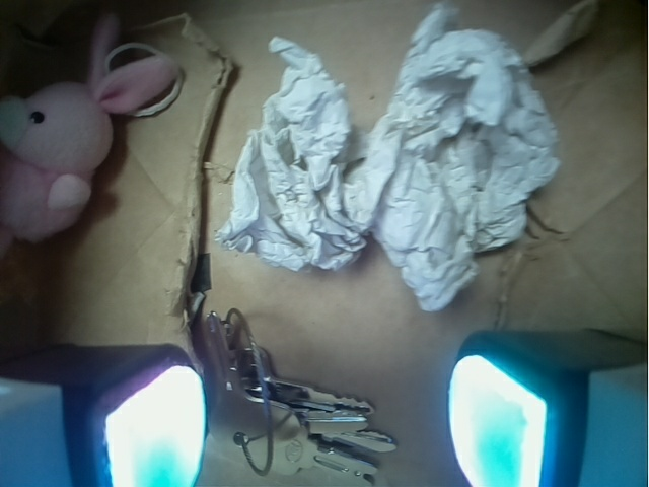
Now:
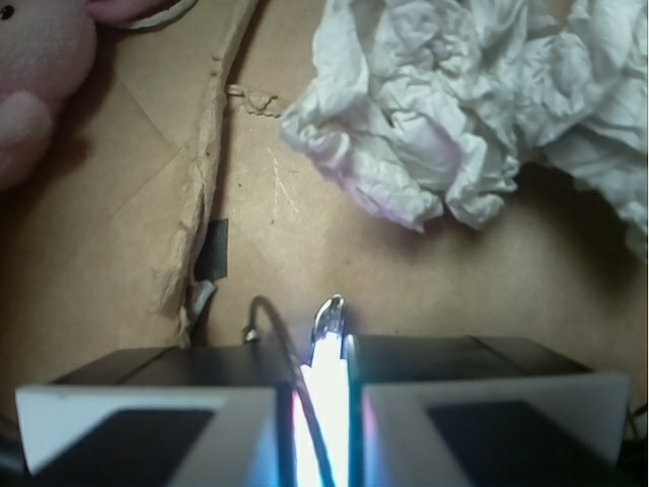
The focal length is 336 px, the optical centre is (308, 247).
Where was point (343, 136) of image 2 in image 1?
[249, 238]
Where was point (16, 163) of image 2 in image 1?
[69, 217]
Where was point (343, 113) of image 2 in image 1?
[247, 228]
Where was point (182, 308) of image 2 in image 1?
[184, 311]
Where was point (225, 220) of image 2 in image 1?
[208, 254]
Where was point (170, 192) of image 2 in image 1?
[173, 235]
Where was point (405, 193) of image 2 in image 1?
[290, 258]
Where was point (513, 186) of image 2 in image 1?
[360, 245]
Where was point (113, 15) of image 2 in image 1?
[121, 109]
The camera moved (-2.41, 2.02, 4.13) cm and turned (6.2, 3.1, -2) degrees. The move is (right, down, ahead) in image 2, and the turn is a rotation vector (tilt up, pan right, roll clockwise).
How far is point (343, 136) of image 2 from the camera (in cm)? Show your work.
Match in image 1: (249, 238)
Lens distortion: small
Corrected for the turn = (249, 238) rotated by (-6.2, -3.1, 2) degrees = (230, 272)
Disparity in y = 272 − 136 = 136 px
Pixels from centre = 272 − 247 = 25 px
Depth = (focal length × move down − pixels from centre × move ahead) ÷ disparity = (336 × 2.02 − 25 × 4.13) ÷ 136 = (678.72 − 103.25) ÷ 136 = 575.47 ÷ 136 = 4.2 cm
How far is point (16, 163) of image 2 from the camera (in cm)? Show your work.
Match in image 1: (69, 217)
Lens distortion: too large to triangulate
Depth by eye ≈ 8.1 cm
